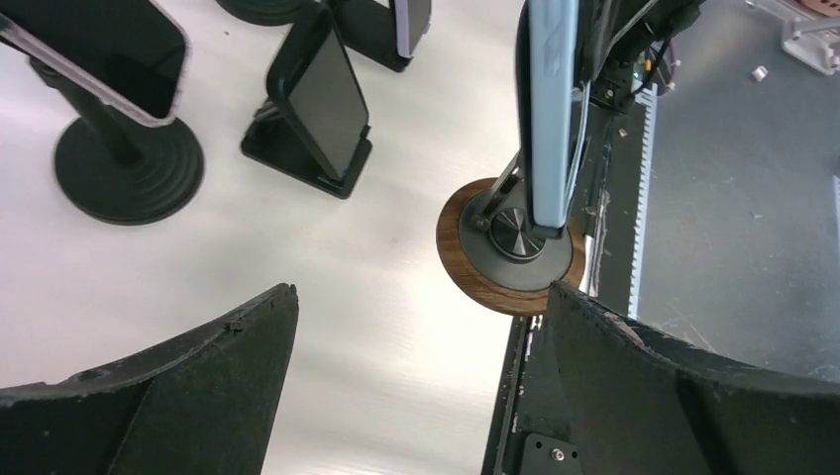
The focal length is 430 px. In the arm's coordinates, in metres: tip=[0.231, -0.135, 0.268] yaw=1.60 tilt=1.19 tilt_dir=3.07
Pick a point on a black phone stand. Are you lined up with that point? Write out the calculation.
Black phone stand: pixel (130, 165)
Spot straight below the gripper: (354, 340)
Offset right in the image ~ -0.198 m
Offset up in the image ~ 0.142 m
Image right, in the arm's axes = (cos(yaw), sin(yaw)) = (cos(1.60), sin(1.60)) = (-0.029, 1.000)
Image up, in the arm's axes = (-sin(yaw), cos(yaw)) = (-1.000, -0.029)
Move = offset right * image right + offset up * image up = -0.198 * (-0.029, 1.000) + 0.142 * (-1.000, -0.029) = (-0.136, -0.202) m
Target = tip + move = (0.231, -0.135) + (-0.136, -0.202) = (0.095, -0.337) m
Length of the move = sqrt((-0.136)**2 + (-0.202)**2) = 0.244 m
Lined up (within 0.02 m)? 0.244 >= 0.02, so no
